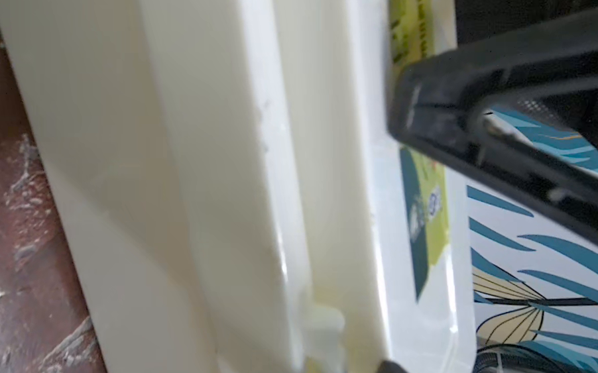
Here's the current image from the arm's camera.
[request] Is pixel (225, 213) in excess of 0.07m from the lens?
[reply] Yes.
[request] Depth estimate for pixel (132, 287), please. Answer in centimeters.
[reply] About 12.2cm.
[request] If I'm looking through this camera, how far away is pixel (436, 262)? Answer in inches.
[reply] About 5.4in.
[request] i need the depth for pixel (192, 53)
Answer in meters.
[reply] About 0.076m.
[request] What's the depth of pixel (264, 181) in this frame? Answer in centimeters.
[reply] About 8.2cm.
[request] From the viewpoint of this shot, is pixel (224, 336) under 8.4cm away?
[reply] No.
